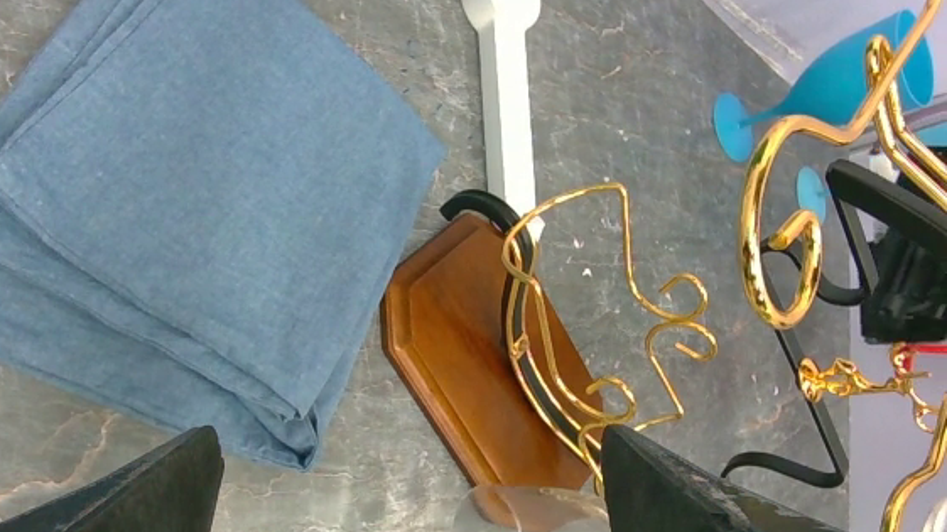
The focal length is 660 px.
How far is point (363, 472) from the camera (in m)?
0.393
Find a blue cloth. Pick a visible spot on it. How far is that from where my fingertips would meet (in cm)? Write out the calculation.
Where the fingertips would meet: pixel (406, 435), depth ≈ 14.9 cm
Blue cloth: pixel (167, 232), depth ≈ 32.1 cm
Forward = object depth − fingertip depth = 32.1 − 14.9 = 17.2 cm
Right of the fingertips ≈ -11.9 cm
Down from the fingertips ≈ -7.7 cm
Total distance = √(forward² + right² + down²) = √(17.2² + (-11.9)² + (-7.7)²) = 22.3 cm
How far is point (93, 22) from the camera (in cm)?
31.5
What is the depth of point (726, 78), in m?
0.698
